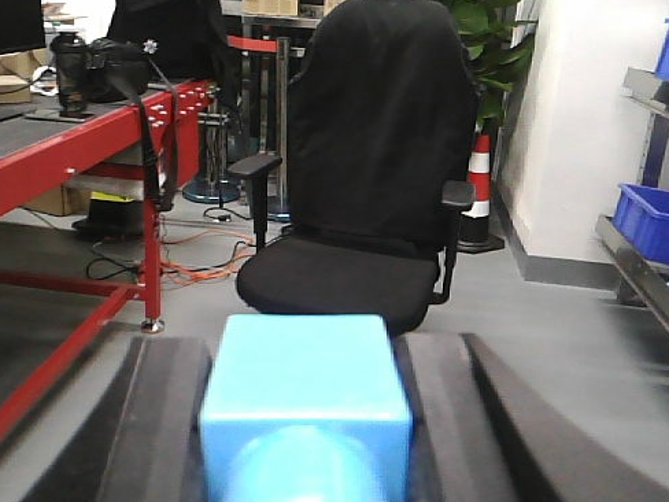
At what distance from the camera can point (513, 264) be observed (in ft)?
9.224

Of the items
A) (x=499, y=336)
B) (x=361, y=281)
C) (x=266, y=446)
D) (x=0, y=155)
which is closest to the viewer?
(x=266, y=446)

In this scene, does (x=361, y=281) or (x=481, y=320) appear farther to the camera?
(x=481, y=320)

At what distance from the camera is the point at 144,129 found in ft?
6.689

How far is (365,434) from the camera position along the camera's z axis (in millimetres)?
86

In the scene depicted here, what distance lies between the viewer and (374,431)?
8.6 cm

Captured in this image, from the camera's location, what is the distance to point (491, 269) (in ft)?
9.155

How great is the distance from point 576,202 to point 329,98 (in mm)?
1193

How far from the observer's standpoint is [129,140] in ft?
6.519

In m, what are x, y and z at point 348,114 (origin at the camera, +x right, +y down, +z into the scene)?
(0.038, -0.370, 1.793)

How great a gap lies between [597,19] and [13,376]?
7.665 feet

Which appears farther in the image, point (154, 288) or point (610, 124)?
point (610, 124)

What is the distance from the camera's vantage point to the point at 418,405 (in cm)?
9.0

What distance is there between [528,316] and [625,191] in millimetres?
564

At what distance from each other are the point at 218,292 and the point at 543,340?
115.5cm

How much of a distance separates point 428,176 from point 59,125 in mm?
972

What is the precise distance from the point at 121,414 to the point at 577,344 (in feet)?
7.898

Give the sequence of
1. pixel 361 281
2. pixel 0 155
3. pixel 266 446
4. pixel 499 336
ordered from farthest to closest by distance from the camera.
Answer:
1. pixel 499 336
2. pixel 361 281
3. pixel 0 155
4. pixel 266 446

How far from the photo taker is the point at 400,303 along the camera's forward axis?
178.0cm

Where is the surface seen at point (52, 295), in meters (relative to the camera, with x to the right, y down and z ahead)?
(-0.927, 0.147, 2.185)

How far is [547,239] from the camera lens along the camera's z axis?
8.650ft

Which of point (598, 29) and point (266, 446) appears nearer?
point (266, 446)

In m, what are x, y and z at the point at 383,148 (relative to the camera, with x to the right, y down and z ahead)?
(0.131, -0.277, 1.805)
